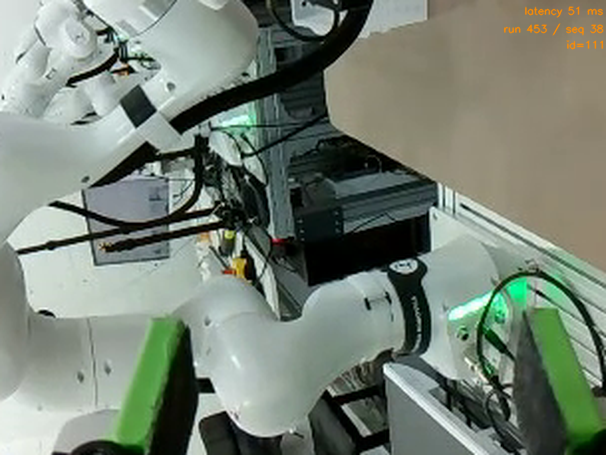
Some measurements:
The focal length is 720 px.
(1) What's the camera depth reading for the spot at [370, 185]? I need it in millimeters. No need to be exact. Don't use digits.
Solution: Two thousand one hundred sixty-three millimetres.
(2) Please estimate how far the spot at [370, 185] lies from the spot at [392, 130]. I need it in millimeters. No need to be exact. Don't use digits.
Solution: One thousand three hundred forty millimetres.
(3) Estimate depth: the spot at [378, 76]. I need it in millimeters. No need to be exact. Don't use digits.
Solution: Eight hundred twenty-eight millimetres.
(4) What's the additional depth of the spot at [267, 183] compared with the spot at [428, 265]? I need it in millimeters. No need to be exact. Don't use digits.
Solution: Nine hundred fifty-nine millimetres.
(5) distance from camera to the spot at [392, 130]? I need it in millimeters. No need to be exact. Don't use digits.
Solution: Eight hundred twenty-six millimetres.
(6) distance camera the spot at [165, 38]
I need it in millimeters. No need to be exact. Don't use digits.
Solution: Six hundred three millimetres.
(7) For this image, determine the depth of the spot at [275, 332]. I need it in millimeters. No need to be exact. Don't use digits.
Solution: Eight hundred eleven millimetres.
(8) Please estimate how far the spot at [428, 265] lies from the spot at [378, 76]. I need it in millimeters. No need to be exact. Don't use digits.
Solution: Two hundred fifty-two millimetres.
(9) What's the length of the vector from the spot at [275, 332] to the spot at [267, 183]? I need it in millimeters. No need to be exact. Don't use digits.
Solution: One thousand eighty-eight millimetres.
